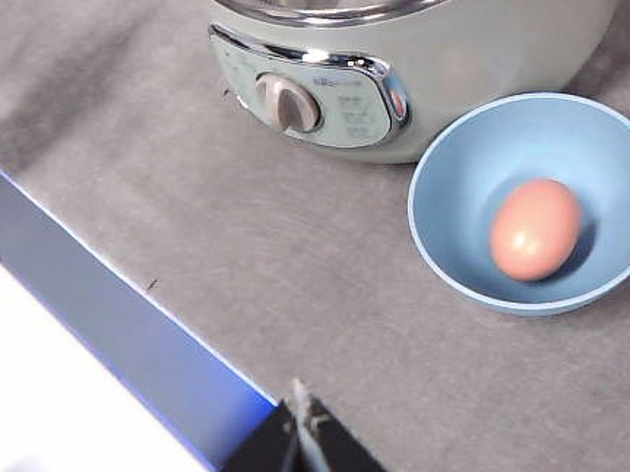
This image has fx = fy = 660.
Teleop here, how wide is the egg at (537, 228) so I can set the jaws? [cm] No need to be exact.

Close to 4 centimeters.

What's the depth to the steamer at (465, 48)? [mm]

315 millimeters.

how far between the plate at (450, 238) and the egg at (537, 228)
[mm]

Roughly 51 millimeters.

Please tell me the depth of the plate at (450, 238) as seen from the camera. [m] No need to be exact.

The camera is 0.37 meters from the plate at (450, 238).

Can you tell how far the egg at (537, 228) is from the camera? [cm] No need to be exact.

The depth is 33 centimeters.

